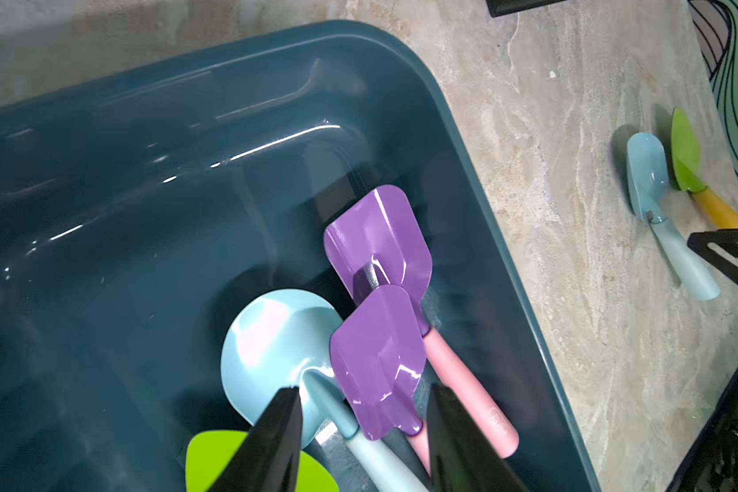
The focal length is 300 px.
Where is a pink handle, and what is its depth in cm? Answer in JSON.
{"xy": [454, 373], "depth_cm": 21.3}
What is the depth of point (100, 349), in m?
0.15
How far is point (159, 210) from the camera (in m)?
0.16
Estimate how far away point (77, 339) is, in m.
0.15
